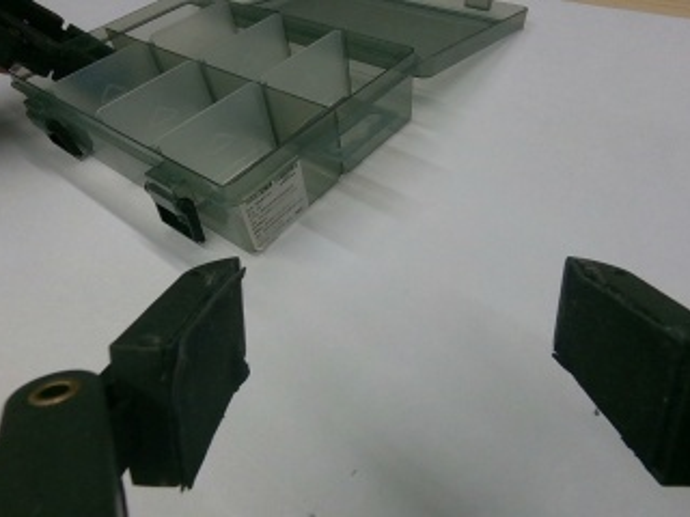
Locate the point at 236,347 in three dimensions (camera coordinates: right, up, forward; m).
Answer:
(-0.021, -0.018, 0.093)

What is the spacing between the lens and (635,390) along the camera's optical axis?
0.07 metres

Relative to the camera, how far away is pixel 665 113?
0.24 metres

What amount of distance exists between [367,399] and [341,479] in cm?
2.7

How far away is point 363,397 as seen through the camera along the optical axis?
161mm

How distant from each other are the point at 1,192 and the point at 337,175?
0.19 meters

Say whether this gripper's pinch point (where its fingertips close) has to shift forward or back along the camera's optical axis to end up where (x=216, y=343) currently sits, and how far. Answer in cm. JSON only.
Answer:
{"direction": "back", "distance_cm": 2.9}

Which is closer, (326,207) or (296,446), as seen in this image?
(296,446)

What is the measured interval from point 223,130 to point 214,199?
0.167 feet

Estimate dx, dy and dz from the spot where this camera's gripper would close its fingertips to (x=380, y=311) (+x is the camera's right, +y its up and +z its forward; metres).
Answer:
(0.001, -0.012, 0.071)

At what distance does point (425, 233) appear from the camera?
0.679 feet

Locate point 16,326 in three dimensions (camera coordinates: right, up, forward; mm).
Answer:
(-137, -28, 199)

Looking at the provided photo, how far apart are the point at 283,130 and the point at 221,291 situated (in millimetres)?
173

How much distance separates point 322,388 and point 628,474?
0.10m

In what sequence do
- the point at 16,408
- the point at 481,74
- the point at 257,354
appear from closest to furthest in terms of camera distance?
the point at 16,408 < the point at 257,354 < the point at 481,74

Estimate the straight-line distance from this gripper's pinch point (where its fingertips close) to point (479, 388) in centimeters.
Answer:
6.7

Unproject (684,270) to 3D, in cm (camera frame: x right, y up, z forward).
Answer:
(13.4, -0.5, 17.9)

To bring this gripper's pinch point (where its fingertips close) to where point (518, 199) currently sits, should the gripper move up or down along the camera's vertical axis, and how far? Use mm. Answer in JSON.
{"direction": "up", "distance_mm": 36}

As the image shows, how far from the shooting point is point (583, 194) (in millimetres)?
211

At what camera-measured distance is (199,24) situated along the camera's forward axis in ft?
0.97

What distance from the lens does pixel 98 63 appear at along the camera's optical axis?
0.26 m

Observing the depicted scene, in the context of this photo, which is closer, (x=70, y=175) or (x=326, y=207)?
(x=326, y=207)

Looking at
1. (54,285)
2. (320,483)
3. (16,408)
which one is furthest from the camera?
(54,285)

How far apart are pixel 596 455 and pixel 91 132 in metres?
0.26

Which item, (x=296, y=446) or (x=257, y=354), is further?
(x=257, y=354)

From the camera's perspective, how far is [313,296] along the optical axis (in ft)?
0.63

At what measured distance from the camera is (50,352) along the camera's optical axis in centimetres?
18.8
